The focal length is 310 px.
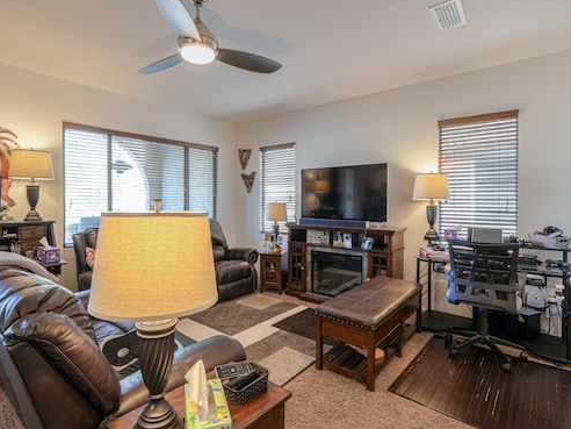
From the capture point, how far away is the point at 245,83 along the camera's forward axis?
377cm

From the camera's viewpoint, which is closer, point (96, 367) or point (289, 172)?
point (96, 367)

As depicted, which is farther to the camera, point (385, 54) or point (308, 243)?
point (308, 243)

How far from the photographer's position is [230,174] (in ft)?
19.2

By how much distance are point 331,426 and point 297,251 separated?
8.77ft

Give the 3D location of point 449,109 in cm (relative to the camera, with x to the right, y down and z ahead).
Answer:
(191, -123, 373)

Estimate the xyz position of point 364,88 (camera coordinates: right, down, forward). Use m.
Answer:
(1.03, -1.66, 4.10)

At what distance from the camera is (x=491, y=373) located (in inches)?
104

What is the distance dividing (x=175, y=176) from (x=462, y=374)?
4.42 meters

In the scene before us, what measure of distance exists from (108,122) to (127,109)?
1.11ft

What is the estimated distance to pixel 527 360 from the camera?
2.86m

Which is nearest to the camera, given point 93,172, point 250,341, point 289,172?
point 250,341

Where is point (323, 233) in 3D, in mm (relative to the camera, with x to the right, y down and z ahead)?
(509, 250, 4384)

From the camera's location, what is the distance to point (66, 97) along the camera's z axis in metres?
3.61

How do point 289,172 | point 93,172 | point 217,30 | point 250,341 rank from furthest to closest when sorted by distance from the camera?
point 289,172 → point 93,172 → point 250,341 → point 217,30

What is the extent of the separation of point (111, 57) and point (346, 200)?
3.27 m

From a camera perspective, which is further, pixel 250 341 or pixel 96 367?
pixel 250 341

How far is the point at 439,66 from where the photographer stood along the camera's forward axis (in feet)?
11.3

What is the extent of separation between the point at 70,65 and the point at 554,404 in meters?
5.15

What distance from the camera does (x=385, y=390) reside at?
2.38 metres

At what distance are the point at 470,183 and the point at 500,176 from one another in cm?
28

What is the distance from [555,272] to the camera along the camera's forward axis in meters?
2.89

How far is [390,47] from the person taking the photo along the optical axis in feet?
9.69
